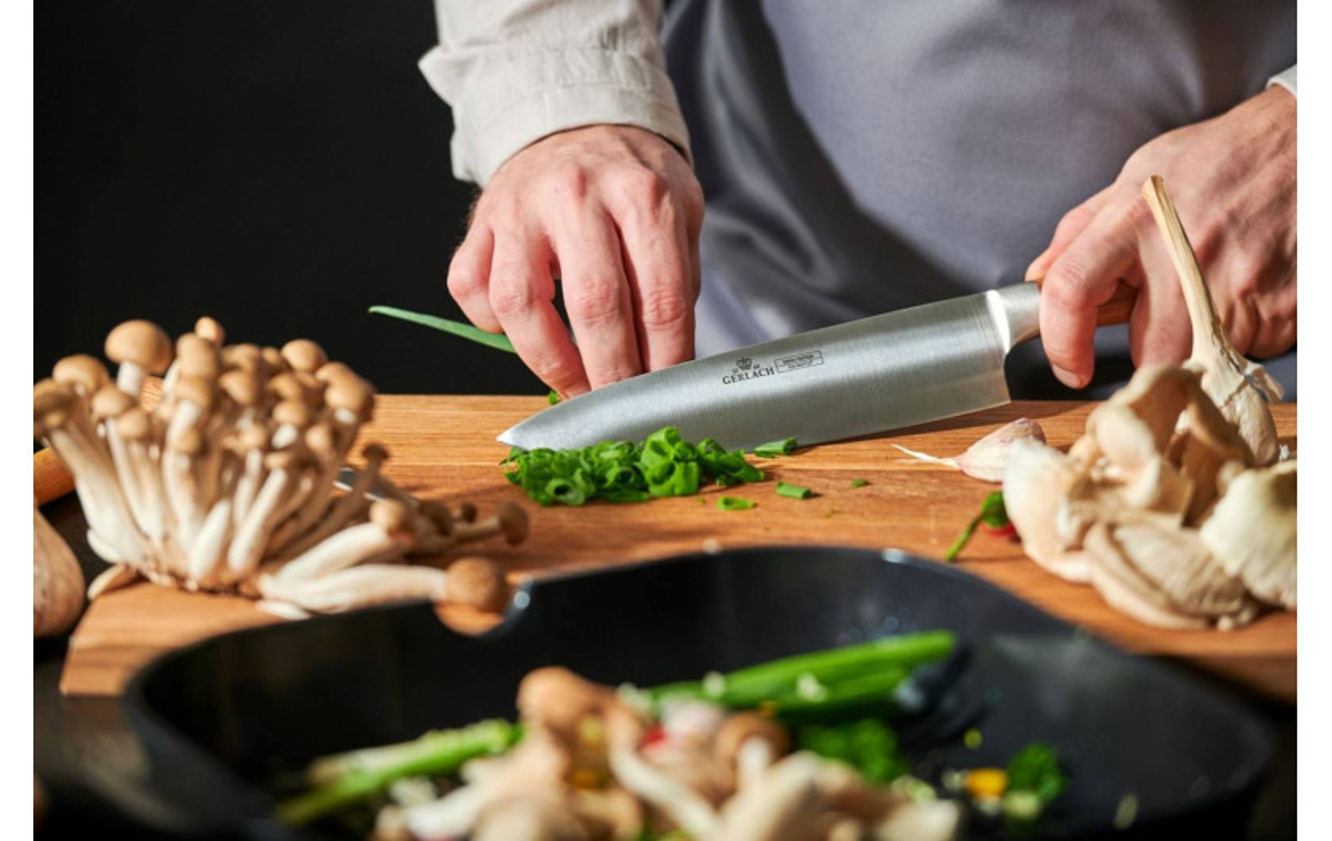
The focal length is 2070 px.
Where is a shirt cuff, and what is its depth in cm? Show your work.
Pixel: (551, 102)
Endpoints: (455, 111), (674, 89)
Size in pixels = sqrt((674 - 455)**2 + (111 - 89)**2) = 220 px
Real size ~ 9.8 cm
Depth = focal length * real size / size in pixels = 2070 * 9.8 / 220 = 92.2 cm
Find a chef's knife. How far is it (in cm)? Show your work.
Pixel: (819, 378)
Endpoints: (500, 440), (1128, 311)
Size in pixels = sqrt((1128 - 500)**2 + (440 - 311)**2) = 641 px
Real size ~ 24.3 cm
Depth = focal length * real size / size in pixels = 2070 * 24.3 / 641 = 78.5 cm
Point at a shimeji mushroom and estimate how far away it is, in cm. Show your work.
Pixel: (248, 480)
Endpoints: (34, 389), (505, 584)
Size in pixels = sqrt((505 - 34)**2 + (584 - 389)**2) = 510 px
Real size ~ 15.1 cm
Depth = focal length * real size / size in pixels = 2070 * 15.1 / 510 = 61.3 cm
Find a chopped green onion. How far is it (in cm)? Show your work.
Pixel: (625, 468)
Endpoints: (505, 475), (761, 472)
Size in pixels = sqrt((761 - 505)**2 + (475 - 472)**2) = 256 px
Real size ~ 9.0 cm
Depth = focal length * real size / size in pixels = 2070 * 9.0 / 256 = 72.8 cm
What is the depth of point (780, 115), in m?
1.013
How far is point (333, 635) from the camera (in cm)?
55.4
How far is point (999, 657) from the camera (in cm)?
55.0
